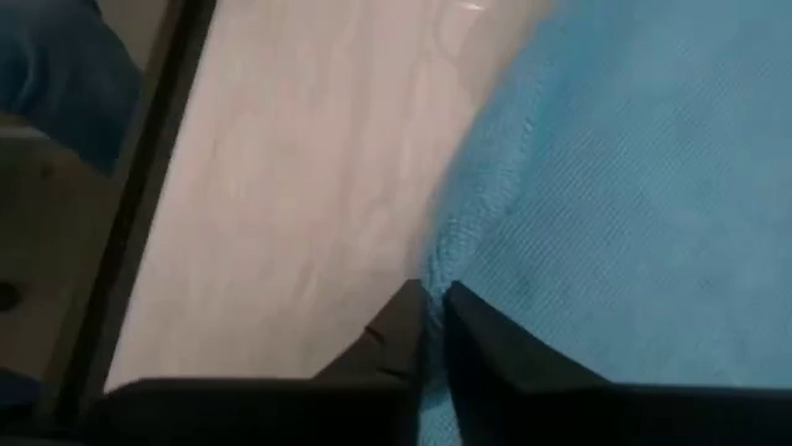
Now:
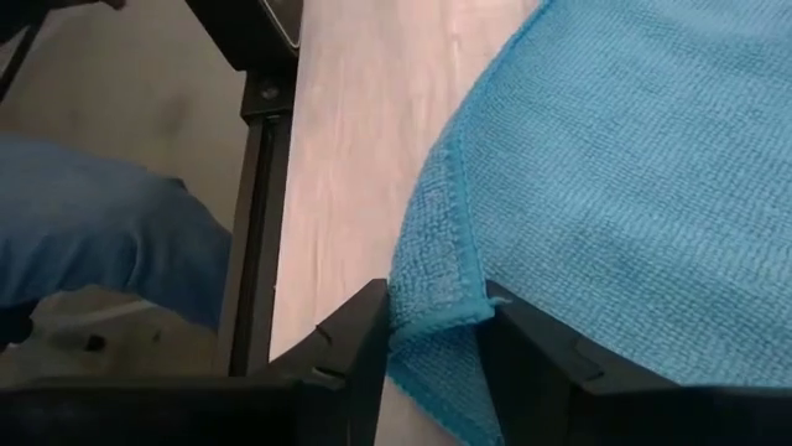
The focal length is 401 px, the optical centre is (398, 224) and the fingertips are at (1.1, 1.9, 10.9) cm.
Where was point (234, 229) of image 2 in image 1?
[146, 71]
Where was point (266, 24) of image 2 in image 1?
out of view
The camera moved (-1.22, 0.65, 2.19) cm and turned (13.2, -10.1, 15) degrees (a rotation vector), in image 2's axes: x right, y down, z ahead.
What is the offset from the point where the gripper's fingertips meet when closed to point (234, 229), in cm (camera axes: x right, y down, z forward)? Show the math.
In image 1: (146, 71)
Lens distortion: small
With the camera's turn undone = (146, 71) rotated by (-13.2, 10.1, -15) degrees = (227, 230)
Disparity in x = 227 − 234 = -7 px, too small to triangulate
Depth by eye ≈ 14.7 cm
Right of the camera = (x − centre x) × depth / focal length = (234 − 398) × 14.7 / 401 = -6.0 cm
Down from the camera = (y − centre y) × depth / focal length = (229 − 224) × 14.7 / 401 = 0.2 cm
Offset = (right, down, depth) − fingertips = (-6.0, 0.2, 14.7) − (1.1, 1.9, 10.9) = (-7.1, -1.7, 3.8) cm
If I closed now, would that point be between the fingertips? no
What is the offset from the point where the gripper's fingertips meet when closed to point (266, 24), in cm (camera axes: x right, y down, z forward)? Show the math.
In image 1: out of view, so can't triangulate
Depth by eye ≈ 15.3 cm
Right of the camera = (x − centre x) × depth / focal length = (266 − 398) × 15.3 / 401 = -5.0 cm
Down from the camera = (y − centre y) × depth / focal length = (24 − 224) × 15.3 / 401 = -7.6 cm
Offset = (right, down, depth) − fingertips = (-5.0, -7.6, 15.3) − (1.1, 1.9, 10.9) = (-6.1, -9.5, 4.4) cm
If I closed now, would that point be between the fingertips? no
